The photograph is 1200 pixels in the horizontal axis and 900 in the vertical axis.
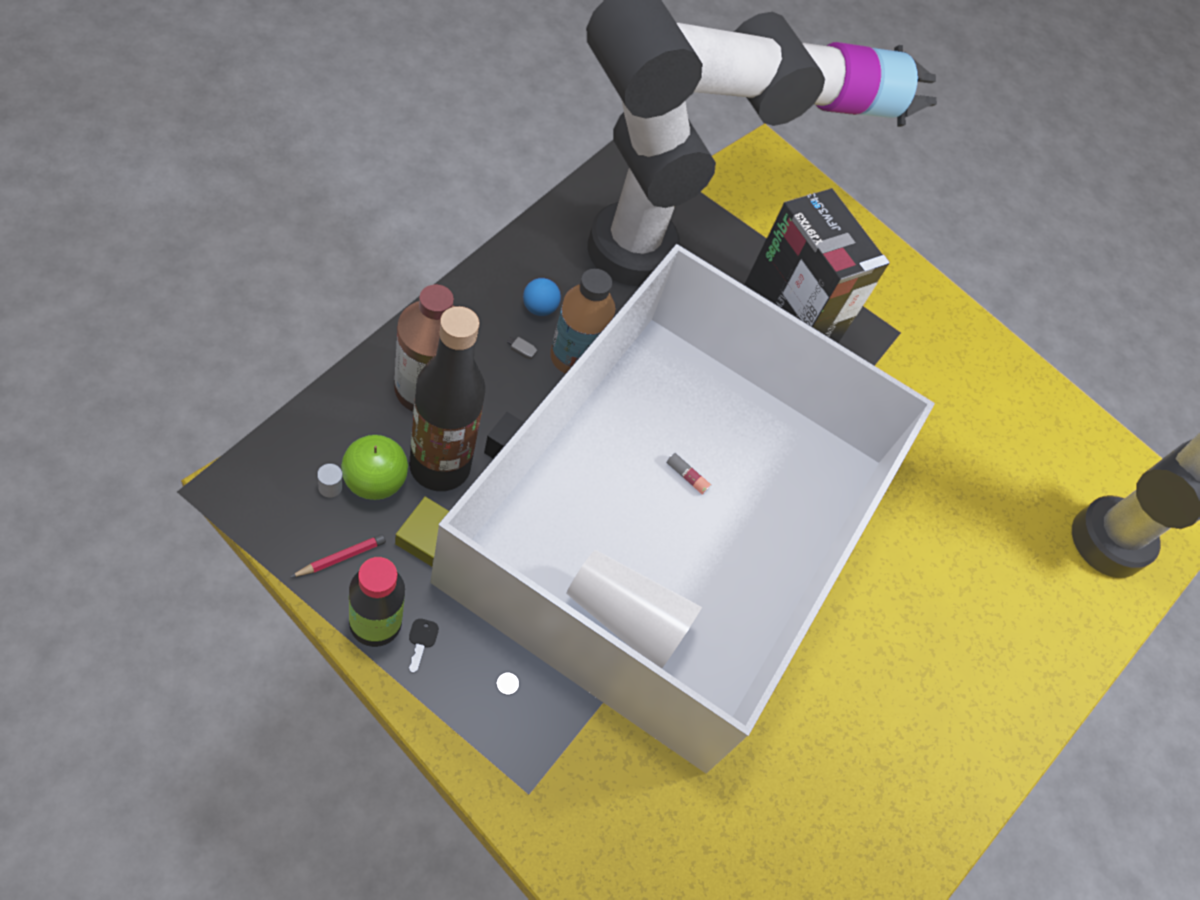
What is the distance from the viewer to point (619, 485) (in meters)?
1.08

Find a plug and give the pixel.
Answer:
(522, 347)

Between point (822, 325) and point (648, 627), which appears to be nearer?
point (648, 627)

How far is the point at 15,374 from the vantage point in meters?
2.04

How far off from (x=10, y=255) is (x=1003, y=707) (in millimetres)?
2025

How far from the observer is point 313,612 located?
3.156ft

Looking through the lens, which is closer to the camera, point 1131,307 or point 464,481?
point 464,481

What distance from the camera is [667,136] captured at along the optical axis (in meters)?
1.05

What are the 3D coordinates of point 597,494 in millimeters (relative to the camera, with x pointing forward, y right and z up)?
(1074, -2, -44)

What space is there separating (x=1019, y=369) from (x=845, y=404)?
0.28 meters

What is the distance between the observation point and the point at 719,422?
114.7 centimetres

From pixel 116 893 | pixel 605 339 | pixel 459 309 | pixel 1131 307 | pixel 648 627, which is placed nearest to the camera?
pixel 459 309

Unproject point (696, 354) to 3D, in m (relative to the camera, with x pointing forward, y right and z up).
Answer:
(1.187, 0.105, 0.104)

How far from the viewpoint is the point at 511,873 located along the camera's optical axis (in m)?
0.90

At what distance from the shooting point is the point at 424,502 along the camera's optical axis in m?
1.01

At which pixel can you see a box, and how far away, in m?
(818, 263), 1.087 m

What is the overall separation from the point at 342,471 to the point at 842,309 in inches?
20.90

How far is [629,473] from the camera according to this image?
3.588 feet

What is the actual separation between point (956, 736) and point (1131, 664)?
139.1cm
